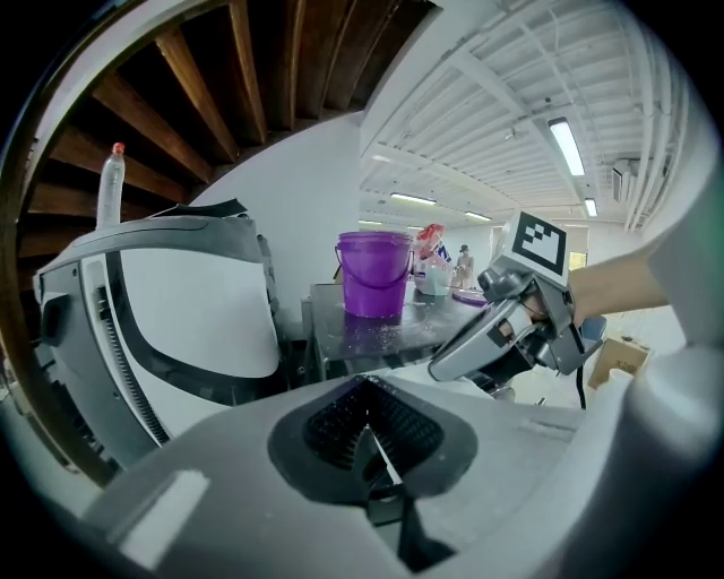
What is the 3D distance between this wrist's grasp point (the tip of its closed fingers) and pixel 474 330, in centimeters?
9.9

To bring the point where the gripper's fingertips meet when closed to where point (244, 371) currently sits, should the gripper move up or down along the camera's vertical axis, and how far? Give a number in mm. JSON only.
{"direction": "down", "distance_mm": 120}

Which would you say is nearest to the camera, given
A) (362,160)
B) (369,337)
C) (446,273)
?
(369,337)

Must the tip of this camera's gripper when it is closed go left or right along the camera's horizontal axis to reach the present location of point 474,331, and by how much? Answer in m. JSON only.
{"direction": "right", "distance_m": 0.092}

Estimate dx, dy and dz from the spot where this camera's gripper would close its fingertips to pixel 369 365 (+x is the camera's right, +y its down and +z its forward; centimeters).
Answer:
(-0.1, 4.4, 10.1)

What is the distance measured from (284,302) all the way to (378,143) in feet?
7.827

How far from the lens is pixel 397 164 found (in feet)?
7.199

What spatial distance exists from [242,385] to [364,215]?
178.06 inches

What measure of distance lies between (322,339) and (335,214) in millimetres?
1511

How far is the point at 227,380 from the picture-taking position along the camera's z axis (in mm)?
274

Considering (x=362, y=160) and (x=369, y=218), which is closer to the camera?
(x=362, y=160)

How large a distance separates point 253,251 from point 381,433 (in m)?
0.438

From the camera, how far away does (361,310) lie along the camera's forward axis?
340 mm

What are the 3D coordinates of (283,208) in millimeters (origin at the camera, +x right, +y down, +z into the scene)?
(-687, -709, 1305)

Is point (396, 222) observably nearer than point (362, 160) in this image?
No

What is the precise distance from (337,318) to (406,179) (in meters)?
3.532

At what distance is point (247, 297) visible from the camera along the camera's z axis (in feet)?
1.087

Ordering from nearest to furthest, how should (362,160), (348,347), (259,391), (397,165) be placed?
1. (348,347)
2. (259,391)
3. (362,160)
4. (397,165)

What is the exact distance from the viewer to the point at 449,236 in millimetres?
5132

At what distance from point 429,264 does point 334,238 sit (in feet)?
3.987

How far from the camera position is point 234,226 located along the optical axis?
1.037 feet

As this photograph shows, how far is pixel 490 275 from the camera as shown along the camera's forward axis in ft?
0.548

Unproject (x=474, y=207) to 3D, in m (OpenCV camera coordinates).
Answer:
(2.925, -2.215, 3.789)

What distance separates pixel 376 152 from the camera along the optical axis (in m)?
1.948

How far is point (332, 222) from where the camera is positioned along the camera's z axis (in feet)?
4.990

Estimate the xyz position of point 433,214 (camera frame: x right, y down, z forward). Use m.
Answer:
(1.954, -2.148, 4.334)

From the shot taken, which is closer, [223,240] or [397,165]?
[223,240]
